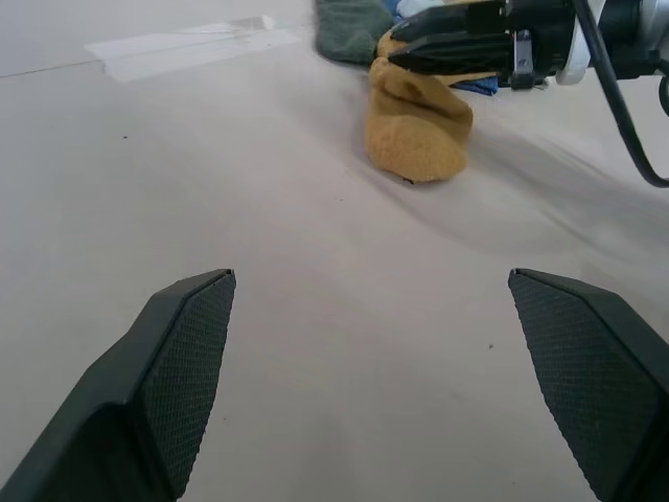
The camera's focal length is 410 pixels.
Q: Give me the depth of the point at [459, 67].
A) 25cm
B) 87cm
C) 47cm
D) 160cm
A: A
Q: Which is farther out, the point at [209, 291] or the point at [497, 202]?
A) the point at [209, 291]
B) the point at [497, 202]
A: B
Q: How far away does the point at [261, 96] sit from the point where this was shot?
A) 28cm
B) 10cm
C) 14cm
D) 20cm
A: A
